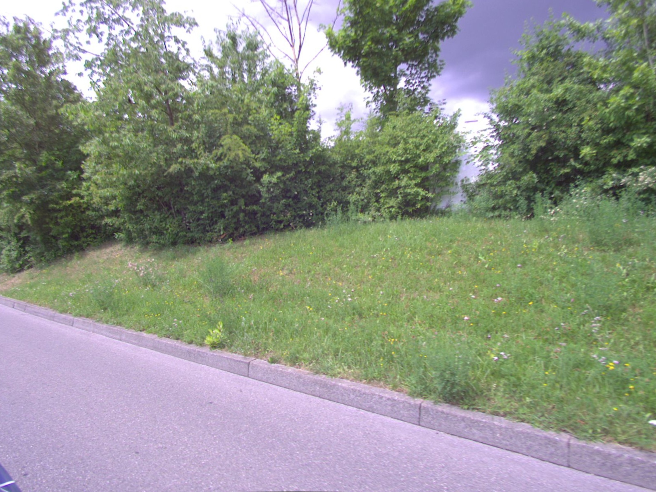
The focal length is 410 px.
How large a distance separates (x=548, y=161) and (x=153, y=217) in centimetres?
993

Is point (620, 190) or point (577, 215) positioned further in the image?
point (577, 215)

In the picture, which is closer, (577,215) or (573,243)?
(573,243)

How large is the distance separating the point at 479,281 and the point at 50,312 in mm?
8386

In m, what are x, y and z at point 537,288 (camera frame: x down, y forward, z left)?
(0.51, 5.22, -2.56)

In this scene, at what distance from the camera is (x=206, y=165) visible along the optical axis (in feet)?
30.2

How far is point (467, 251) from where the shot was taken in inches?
275

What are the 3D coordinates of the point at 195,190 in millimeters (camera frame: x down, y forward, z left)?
(-1387, 10183, 3379)

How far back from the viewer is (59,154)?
1389 cm

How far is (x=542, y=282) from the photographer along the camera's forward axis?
5.40 m

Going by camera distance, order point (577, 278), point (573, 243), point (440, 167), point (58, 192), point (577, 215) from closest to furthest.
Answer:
point (577, 278) → point (573, 243) → point (577, 215) → point (440, 167) → point (58, 192)

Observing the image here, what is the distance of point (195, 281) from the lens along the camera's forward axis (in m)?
8.11

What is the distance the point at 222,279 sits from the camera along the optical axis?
7.23 meters

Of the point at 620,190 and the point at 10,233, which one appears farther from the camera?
the point at 10,233

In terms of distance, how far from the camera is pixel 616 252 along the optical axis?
5687 millimetres

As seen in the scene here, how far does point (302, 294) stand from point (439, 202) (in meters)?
5.59

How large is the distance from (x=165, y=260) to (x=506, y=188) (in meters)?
8.20

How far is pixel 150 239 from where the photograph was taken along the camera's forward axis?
11.9 m

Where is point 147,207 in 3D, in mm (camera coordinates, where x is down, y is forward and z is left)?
(-1118, 11798, 5352)

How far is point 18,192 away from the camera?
550 inches

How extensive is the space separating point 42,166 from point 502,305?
1447 cm

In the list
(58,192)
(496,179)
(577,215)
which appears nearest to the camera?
(577,215)

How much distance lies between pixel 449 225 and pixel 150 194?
7.89 m
